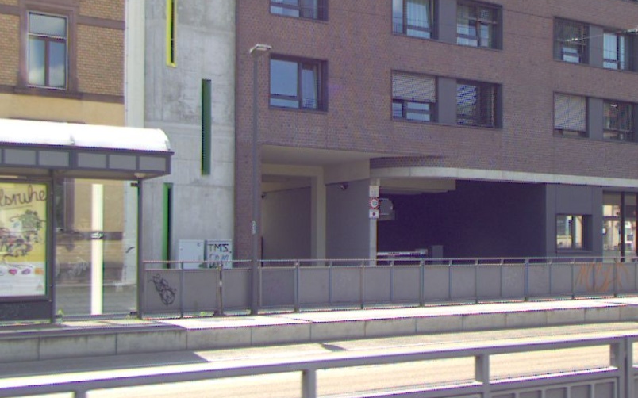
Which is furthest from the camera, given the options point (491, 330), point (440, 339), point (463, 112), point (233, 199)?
point (463, 112)

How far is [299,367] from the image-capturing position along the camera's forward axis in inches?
384

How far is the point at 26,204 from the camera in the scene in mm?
12689

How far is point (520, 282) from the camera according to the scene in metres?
17.2

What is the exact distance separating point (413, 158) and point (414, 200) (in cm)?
1064

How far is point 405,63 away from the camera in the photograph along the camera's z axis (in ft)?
90.6

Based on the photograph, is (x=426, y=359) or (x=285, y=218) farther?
(x=285, y=218)

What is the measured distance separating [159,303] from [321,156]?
1740 cm

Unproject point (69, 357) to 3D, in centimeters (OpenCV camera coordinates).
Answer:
(-330, 203, 1059)

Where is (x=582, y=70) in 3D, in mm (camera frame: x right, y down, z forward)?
(10781, -5064, 31456)

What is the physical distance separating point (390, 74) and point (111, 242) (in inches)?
440

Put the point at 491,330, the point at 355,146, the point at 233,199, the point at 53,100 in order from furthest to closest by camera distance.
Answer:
the point at 355,146, the point at 233,199, the point at 53,100, the point at 491,330

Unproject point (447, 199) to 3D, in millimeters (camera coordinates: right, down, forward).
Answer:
(6059, 10, 36163)

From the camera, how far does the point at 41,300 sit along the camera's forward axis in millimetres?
12725

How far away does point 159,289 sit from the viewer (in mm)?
13661

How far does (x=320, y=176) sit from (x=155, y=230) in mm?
10252

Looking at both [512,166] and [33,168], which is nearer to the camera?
[33,168]

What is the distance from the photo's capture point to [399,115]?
1072 inches

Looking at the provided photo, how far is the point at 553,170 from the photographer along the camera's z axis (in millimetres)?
30518

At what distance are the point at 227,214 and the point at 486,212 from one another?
13355mm

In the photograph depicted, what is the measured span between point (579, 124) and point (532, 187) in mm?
3434

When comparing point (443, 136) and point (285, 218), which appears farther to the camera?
point (285, 218)

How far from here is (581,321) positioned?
1442cm
